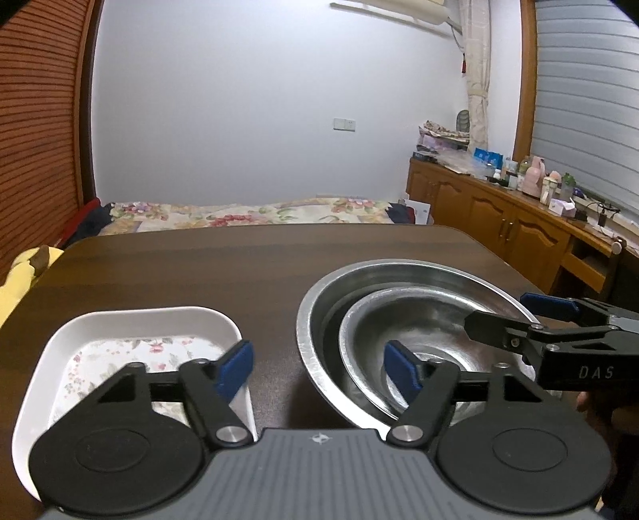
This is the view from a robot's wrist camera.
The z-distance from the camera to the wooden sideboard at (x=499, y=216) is 1.4 m.
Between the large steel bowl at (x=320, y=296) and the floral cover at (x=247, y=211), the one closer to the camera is the large steel bowl.
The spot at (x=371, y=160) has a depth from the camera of 2.2 m.
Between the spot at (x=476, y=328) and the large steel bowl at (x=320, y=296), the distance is 0.1 m.
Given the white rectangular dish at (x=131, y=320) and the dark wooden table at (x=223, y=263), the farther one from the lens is the dark wooden table.
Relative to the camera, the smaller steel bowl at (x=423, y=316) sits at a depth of 0.2 m.
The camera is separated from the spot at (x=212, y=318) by 0.2 m.
